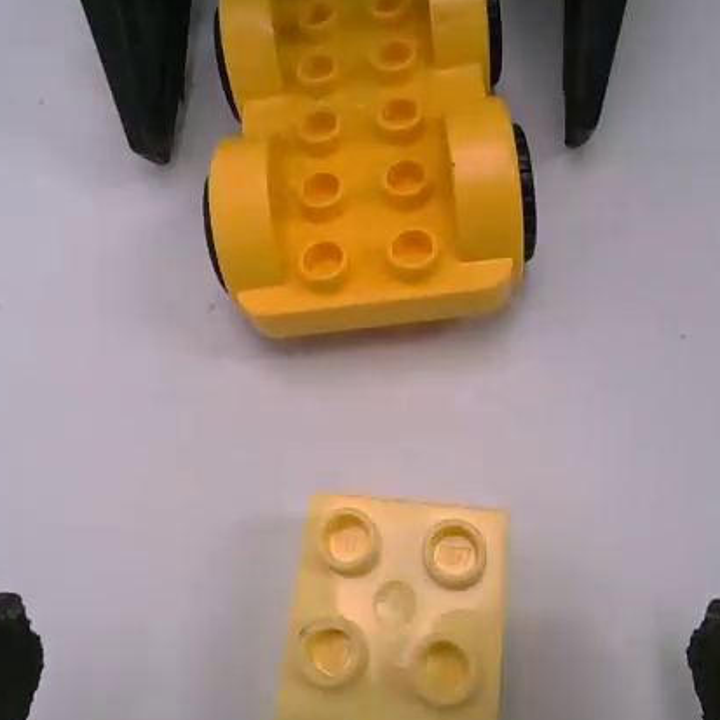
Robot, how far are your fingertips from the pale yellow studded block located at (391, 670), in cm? Measured from the fingertips, the pale yellow studded block located at (391, 670) is 0.8cm away.
